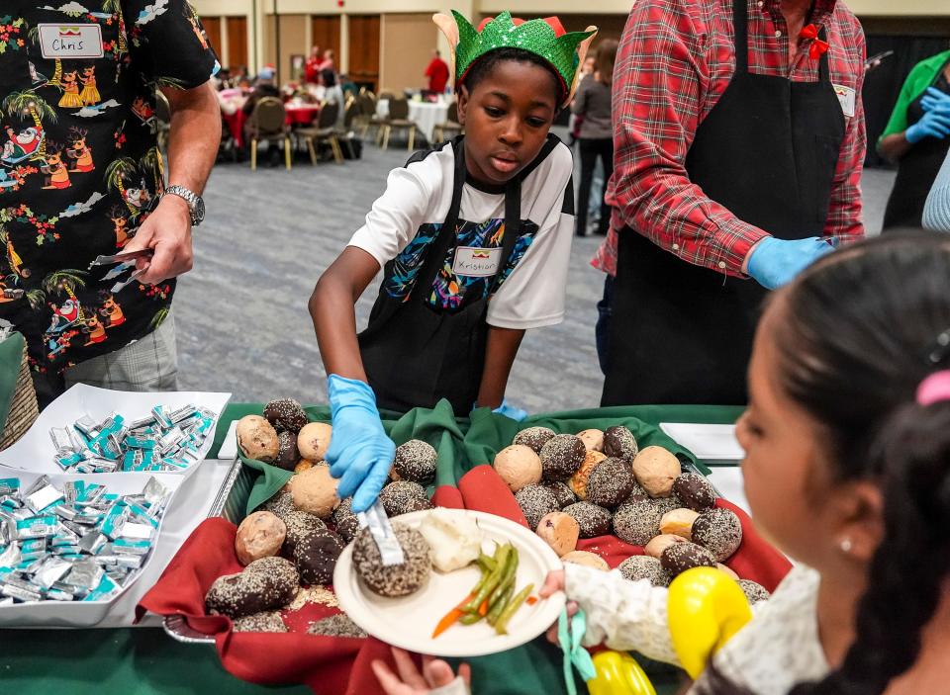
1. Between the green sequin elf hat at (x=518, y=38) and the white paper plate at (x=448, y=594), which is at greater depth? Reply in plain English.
It would be the green sequin elf hat.
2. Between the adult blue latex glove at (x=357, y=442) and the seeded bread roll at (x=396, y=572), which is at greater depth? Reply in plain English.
It would be the adult blue latex glove.
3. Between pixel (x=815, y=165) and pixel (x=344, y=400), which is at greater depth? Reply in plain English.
It would be pixel (x=815, y=165).
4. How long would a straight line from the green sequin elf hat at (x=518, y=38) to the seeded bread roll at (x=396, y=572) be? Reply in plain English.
The distance is about 0.92 m.
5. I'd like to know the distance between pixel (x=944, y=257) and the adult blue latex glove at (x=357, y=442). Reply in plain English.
Approximately 0.77 m.
